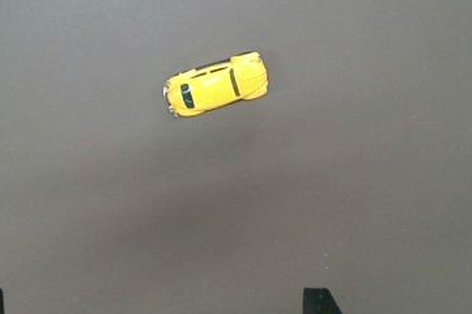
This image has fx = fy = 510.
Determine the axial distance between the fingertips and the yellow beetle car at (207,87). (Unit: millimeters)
357
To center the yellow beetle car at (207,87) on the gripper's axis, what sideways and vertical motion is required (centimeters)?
right: 3.0, then up: 5.0
